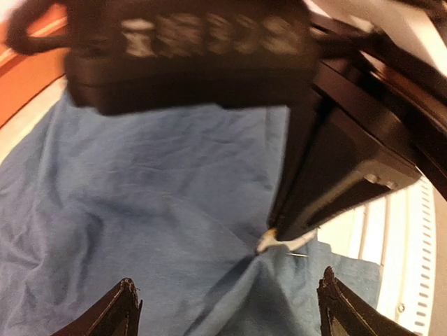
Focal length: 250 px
(1) What's the camera's distance to the point at 101,231?
Solution: 20.2 cm
(2) Distance of the small white-and-yellow brooch at 274,242 from camera < 6 cm? Return a boolean.
Solution: false
(3) Guess how far the point at 69,289 is from the lens.
Solution: 16.6 cm
(4) Looking at this photo, what's the depth of the point at 173,211?
Solution: 22.2 cm
(5) Is the point at 297,183 more distant from the camera than 7 cm? Return a boolean.
Solution: true
(6) Measured from the camera, is the point at 103,269 farther than the point at 158,115? Return a boolean.
Solution: false
